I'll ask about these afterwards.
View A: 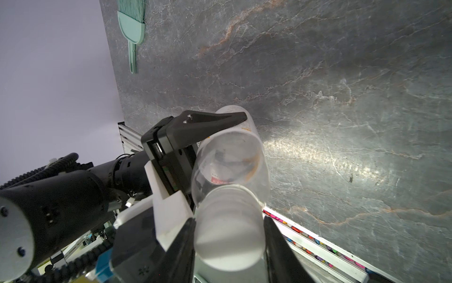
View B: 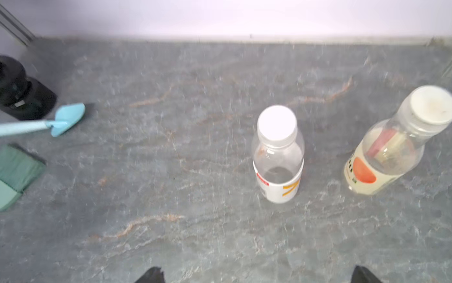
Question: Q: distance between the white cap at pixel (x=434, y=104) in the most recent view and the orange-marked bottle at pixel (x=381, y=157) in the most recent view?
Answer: 77 millimetres

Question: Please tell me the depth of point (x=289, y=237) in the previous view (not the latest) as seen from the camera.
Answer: 284 millimetres

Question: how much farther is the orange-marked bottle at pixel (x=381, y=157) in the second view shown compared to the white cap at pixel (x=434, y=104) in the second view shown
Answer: 60 millimetres

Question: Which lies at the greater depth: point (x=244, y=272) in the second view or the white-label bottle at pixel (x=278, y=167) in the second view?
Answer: point (x=244, y=272) in the second view

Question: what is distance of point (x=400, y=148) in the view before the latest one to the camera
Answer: 166 millimetres

